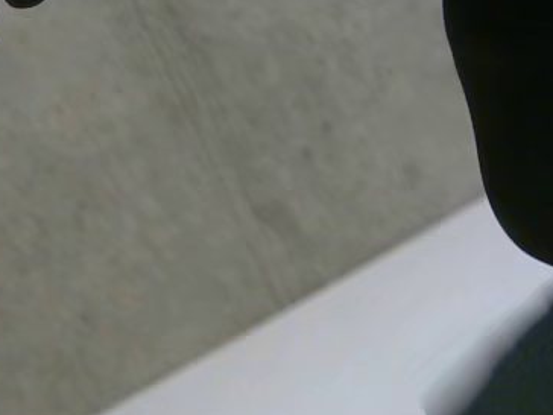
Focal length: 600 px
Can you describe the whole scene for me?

A mottled grey surface with a faint line running through it fills most of the view, and a smooth white area slants across the bottom. A large black rounded shape comes in from the right, with a blurry dark shape in the lower right corner. A tiny bit of something dark also shows at the top left.

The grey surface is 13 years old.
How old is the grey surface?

13 years

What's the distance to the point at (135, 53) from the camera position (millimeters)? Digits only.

641

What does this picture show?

It shows a mottled grey, concrete-like surface meeting a plain white area along a diagonal edge, with dark shapes at the edges of the frame.

